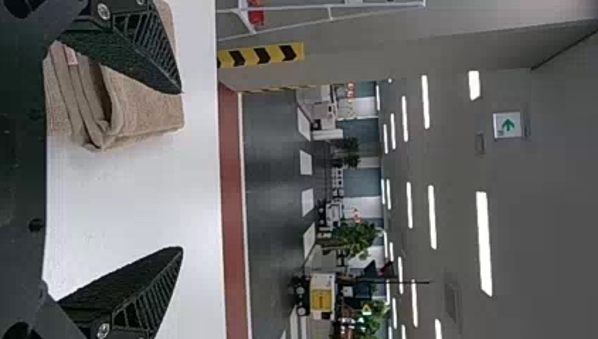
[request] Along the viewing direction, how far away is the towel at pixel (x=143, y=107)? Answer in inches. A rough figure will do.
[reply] 15 inches
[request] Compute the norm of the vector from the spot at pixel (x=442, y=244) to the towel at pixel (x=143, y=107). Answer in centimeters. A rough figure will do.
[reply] 617 centimeters
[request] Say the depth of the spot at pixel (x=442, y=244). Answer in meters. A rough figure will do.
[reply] 5.64 meters
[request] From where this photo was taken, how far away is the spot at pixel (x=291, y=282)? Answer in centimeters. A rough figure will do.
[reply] 536 centimeters
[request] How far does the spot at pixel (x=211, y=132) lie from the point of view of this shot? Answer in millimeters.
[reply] 633 millimeters
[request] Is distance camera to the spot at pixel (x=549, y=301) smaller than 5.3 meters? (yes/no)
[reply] Yes
